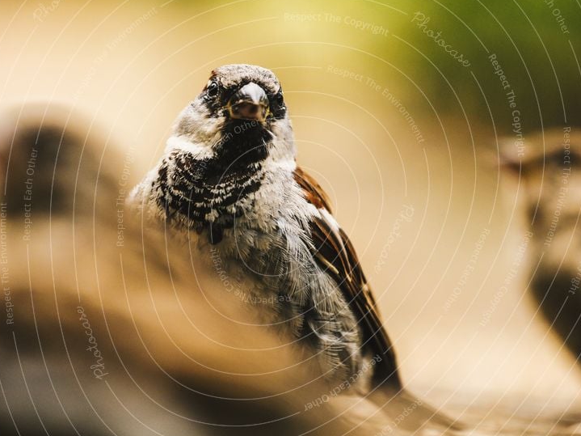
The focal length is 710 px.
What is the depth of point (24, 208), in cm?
20.2
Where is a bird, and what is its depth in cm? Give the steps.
Pixel: (270, 229)
Edge pixels: (186, 106), (415, 426)
Apparent size = √((415 - 186)² + (426 - 106)²) = 393 px
Physical size ≈ 11.0 cm
Distance = focal length × physical size / apparent size = 710 × 11.0 / 393 = 19.9 cm
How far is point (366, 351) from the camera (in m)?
0.211
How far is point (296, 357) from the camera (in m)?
0.209
